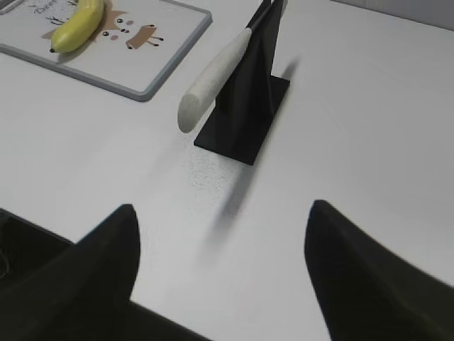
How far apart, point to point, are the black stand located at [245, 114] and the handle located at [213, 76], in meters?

0.131

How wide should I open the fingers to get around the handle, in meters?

0.021

